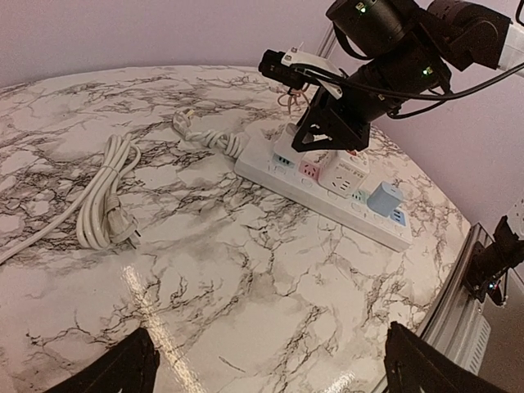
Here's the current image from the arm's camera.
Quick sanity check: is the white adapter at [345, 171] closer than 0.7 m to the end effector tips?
yes
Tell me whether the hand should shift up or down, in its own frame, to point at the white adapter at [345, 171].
down
